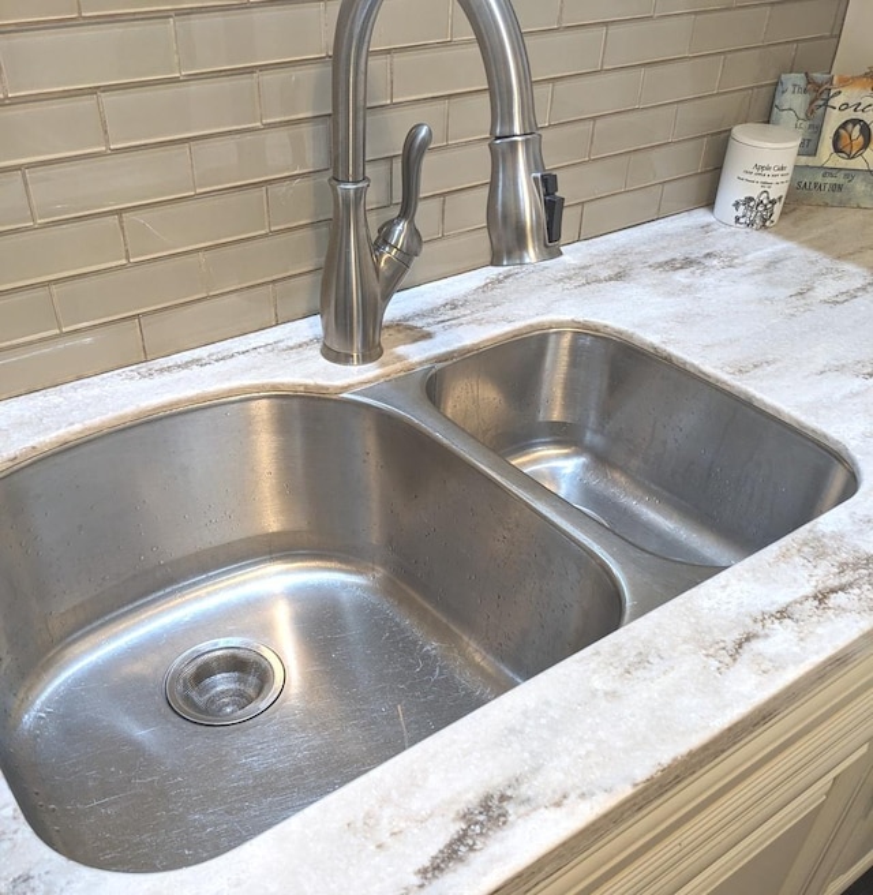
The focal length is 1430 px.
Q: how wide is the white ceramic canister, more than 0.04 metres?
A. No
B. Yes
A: B. Yes
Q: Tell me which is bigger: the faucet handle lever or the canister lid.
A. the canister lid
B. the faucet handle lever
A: B. the faucet handle lever
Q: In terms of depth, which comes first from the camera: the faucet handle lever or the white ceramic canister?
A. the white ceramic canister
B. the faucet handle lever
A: B. the faucet handle lever
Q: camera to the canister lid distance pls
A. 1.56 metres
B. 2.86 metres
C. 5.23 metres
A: A. 1.56 metres
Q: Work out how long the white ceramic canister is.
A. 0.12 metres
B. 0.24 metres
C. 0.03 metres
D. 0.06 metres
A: A. 0.12 metres
